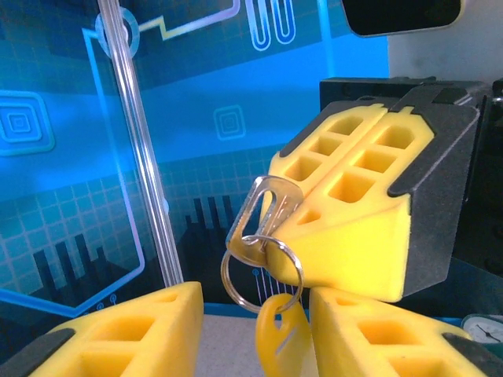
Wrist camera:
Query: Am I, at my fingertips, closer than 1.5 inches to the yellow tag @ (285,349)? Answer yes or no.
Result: yes
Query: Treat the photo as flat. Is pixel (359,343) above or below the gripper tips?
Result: below
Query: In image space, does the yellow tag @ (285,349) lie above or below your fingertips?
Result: below
